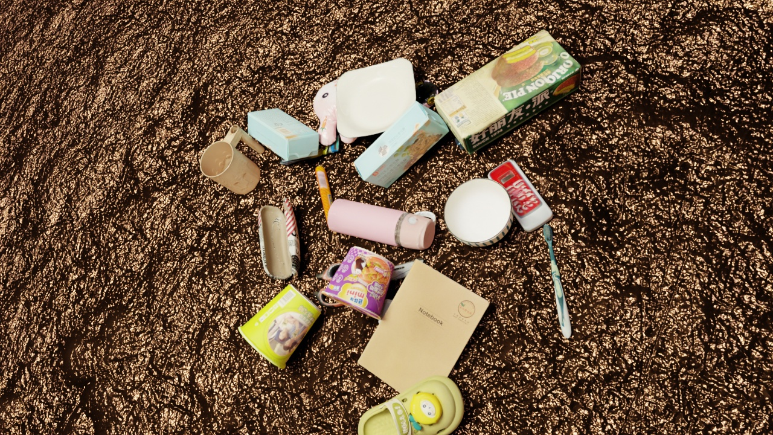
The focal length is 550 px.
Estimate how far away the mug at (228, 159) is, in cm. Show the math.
Edge pixels: (206, 148), (259, 181)
Physical size parallel to the image plane ≈ 13.3 cm
Apparent size = √((259 - 206)² + (181 - 148)²) = 62 px
Distance = focal length × physical size / apparent size = 550 × 13.3 / 62 = 118.0 cm
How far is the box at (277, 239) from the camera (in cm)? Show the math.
Edge pixels: (285, 198), (292, 276)
Physical size parallel to the image plane ≈ 15.5 cm
Apparent size = √((292 - 285)² + (276 - 198)²) = 78 px
Distance = focal length × physical size / apparent size = 550 × 15.5 / 78 = 109.3 cm
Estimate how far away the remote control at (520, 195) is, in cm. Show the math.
Edge pixels: (499, 164), (542, 225)
Physical size parallel to the image plane ≈ 12.9 cm
Apparent size = √((542 - 499)² + (225 - 164)²) = 75 px
Distance = focal length × physical size / apparent size = 550 × 12.9 / 75 = 94.6 cm
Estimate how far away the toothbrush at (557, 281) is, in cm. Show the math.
Edge pixels: (546, 224), (567, 338)
Physical size parallel to the image plane ≈ 18.6 cm
Apparent size = √((567 - 546)² + (338 - 224)²) = 116 px
Distance = focal length × physical size / apparent size = 550 × 18.6 / 116 = 88.2 cm
